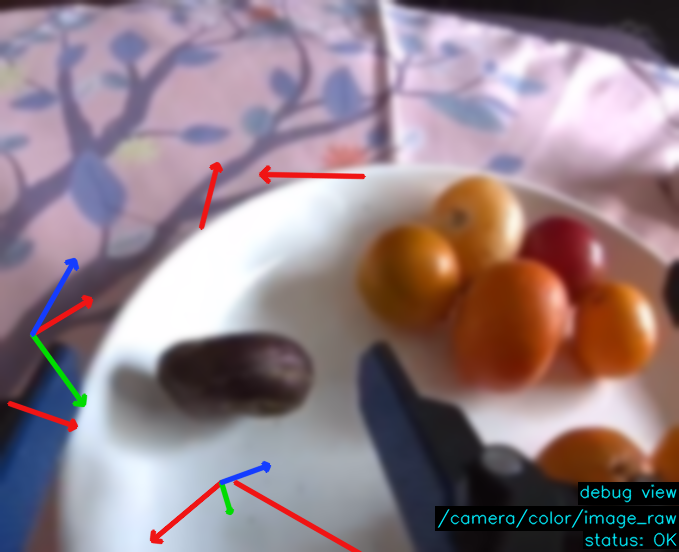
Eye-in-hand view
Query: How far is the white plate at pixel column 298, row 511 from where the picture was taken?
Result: 15.6 cm
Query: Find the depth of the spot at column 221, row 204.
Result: 24.6 cm
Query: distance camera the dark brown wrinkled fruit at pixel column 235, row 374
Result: 14.1 cm
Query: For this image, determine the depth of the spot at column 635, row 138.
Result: 35.3 cm
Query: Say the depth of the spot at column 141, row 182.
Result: 24.6 cm
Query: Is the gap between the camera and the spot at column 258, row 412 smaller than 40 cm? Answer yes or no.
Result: yes
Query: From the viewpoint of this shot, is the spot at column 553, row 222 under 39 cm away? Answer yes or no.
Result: yes
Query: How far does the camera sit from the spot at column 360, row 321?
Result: 20.4 cm
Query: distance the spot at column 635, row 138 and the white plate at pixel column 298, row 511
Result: 34.6 cm
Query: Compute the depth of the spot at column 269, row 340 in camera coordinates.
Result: 14.9 cm
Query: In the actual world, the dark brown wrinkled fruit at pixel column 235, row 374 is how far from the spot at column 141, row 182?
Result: 14.3 cm
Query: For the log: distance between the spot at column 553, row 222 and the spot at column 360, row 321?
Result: 8.8 cm
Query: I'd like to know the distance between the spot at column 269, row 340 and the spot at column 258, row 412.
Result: 2.1 cm
